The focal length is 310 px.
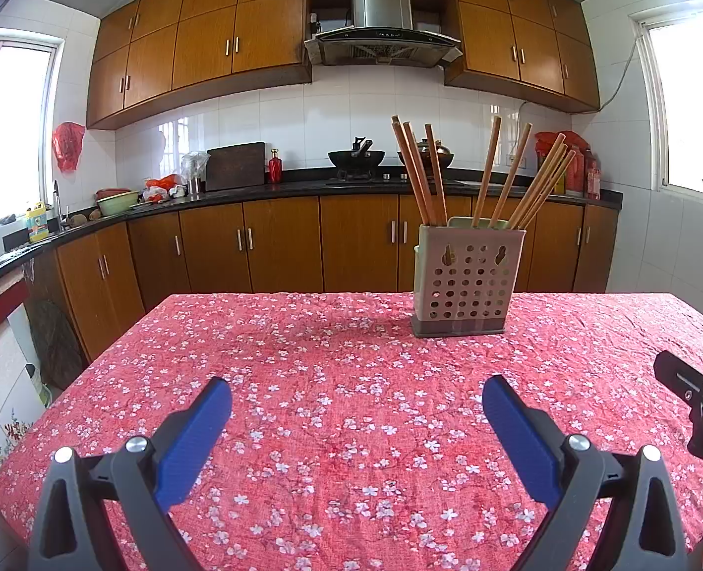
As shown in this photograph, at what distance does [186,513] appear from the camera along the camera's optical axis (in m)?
0.15

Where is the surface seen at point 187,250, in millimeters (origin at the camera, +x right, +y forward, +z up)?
(-895, 1484, 199)

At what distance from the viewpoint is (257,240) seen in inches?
58.29

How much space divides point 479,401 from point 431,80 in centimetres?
212.8

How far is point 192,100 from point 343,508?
91.76 inches

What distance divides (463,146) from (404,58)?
73.5 cm

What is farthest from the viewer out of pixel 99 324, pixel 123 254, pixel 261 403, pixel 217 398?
pixel 123 254

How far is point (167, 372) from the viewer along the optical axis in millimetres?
306

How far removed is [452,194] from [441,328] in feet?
4.03

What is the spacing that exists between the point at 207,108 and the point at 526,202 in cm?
219.7

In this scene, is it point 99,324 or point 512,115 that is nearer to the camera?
point 99,324

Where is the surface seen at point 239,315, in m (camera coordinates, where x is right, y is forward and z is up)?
(-0.173, 0.448, -0.045)

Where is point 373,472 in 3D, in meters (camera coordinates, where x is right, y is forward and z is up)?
(0.016, 0.197, -0.140)

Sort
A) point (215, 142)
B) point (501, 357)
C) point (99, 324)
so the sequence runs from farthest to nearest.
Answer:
point (215, 142) → point (99, 324) → point (501, 357)

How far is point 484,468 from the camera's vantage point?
0.19m

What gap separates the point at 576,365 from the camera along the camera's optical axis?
0.29 m

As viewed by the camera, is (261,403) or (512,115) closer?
(261,403)

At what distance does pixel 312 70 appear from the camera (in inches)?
65.45

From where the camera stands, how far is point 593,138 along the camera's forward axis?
1534 millimetres

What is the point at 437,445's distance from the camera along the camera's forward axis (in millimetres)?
218

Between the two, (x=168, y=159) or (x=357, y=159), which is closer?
(x=357, y=159)

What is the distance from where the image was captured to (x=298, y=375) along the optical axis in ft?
1.03

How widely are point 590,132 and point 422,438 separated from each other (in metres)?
2.54
